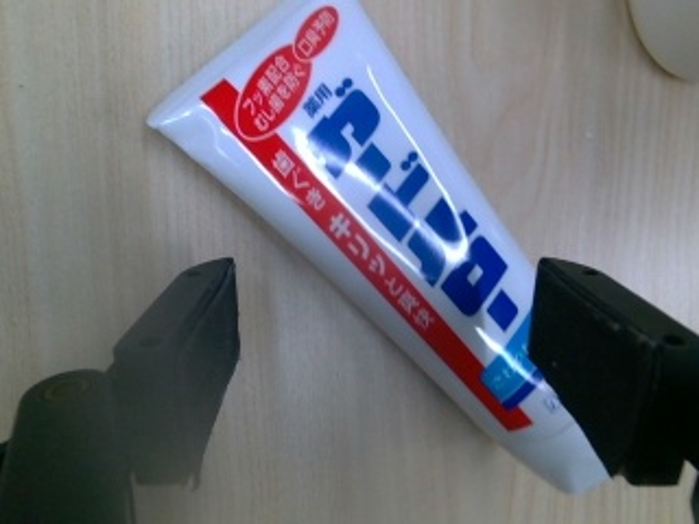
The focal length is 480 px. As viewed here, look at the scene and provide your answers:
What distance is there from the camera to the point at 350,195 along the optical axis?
0.119 m

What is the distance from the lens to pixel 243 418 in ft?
0.456

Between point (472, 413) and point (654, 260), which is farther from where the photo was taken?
point (654, 260)

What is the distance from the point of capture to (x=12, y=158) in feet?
0.362

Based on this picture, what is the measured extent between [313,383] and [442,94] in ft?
0.318

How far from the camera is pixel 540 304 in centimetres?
9.9

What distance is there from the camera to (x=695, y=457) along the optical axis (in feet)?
0.227

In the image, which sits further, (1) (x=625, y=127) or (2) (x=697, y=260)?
(2) (x=697, y=260)

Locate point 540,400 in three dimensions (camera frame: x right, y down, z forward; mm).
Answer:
(53, 39, 132)

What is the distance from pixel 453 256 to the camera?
0.424 feet

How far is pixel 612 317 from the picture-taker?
77mm

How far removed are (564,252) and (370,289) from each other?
3.25 inches

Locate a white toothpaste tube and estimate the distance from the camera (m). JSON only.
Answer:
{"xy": [394, 230], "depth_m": 0.123}

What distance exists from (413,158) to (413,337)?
0.050 metres

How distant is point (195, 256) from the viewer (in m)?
0.128

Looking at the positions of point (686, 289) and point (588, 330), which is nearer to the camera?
point (588, 330)

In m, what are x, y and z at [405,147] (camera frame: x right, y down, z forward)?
(0.014, -0.030, 0.122)

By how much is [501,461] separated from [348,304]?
0.087 metres
